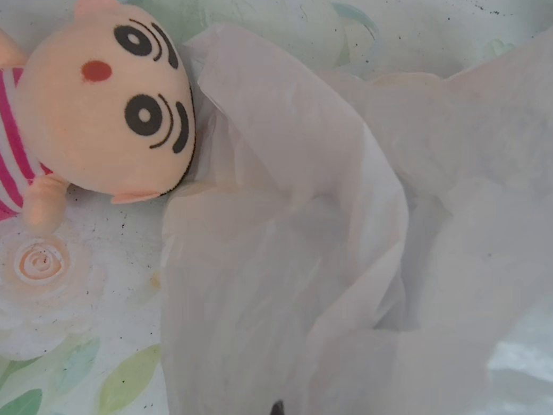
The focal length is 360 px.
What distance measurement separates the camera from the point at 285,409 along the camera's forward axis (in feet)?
0.261

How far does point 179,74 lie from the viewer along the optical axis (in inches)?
9.84

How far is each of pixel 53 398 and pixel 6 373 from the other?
0.035 meters

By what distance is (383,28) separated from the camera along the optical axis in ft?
1.251

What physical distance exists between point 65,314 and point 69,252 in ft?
0.137

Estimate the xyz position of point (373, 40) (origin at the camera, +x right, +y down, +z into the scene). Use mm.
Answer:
(102, -163, 375)

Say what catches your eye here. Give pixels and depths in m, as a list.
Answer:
- doll (43, 132): 0.212 m

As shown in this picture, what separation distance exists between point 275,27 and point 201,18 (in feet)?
0.230

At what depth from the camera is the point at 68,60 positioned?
0.213m

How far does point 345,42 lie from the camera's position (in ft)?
1.203

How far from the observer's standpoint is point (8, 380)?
25.1 cm

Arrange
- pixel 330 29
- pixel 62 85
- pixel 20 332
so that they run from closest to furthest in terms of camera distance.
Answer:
pixel 62 85
pixel 20 332
pixel 330 29

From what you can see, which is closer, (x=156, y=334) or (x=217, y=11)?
(x=156, y=334)

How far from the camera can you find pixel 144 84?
0.741 ft

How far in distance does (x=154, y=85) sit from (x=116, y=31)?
36 millimetres

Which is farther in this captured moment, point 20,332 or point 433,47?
point 433,47

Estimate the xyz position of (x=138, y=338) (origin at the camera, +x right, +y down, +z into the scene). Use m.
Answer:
(-0.101, 0.091, 0.268)

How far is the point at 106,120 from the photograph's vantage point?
21.6 cm
